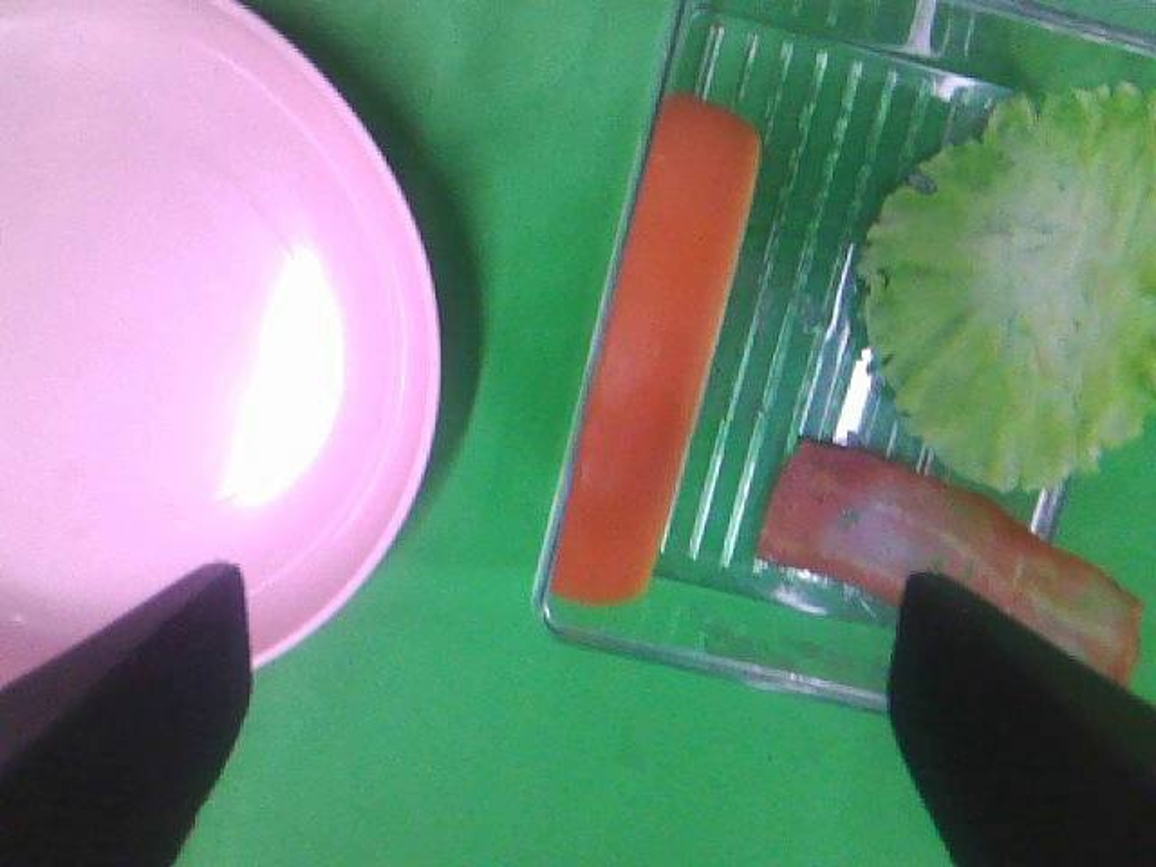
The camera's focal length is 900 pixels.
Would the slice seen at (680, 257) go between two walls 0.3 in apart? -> no
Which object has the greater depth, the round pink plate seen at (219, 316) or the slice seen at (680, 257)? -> the round pink plate
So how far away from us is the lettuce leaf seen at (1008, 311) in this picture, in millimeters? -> 276 mm.
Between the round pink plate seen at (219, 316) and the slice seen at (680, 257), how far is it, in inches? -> Around 6.4 in, point to point.
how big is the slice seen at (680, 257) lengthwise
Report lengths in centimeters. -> 9.2 cm.
